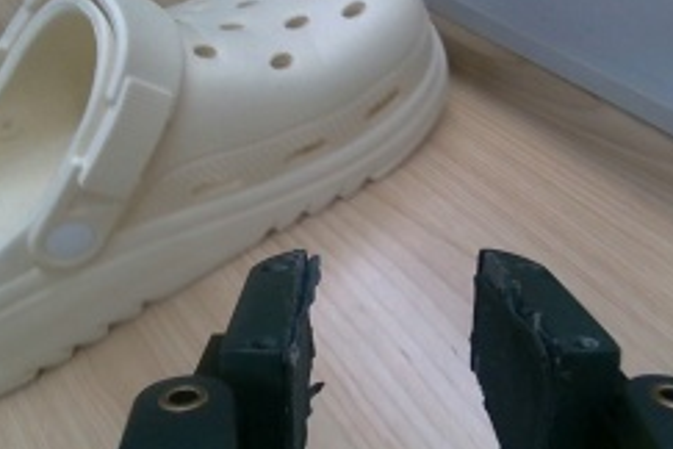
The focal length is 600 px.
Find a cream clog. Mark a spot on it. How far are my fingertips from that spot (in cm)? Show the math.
Where the fingertips would meet: pixel (392, 314), depth ≈ 11.2 cm
Cream clog: pixel (167, 126), depth ≈ 19.3 cm
Ahead = object depth − fingertip depth = 19.3 − 11.2 = 8.1 cm
Right of the fingertips ≈ -6.5 cm
Down from the fingertips ≈ -5.4 cm
Distance = √(ahead² + right² + down²) = √(8.1² + (-6.5)² + (-5.4)²) = 11.7 cm
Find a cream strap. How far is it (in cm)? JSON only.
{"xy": [137, 34], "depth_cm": 18.0}
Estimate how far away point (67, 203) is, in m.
0.19
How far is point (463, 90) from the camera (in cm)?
28.1
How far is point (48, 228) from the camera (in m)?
0.19
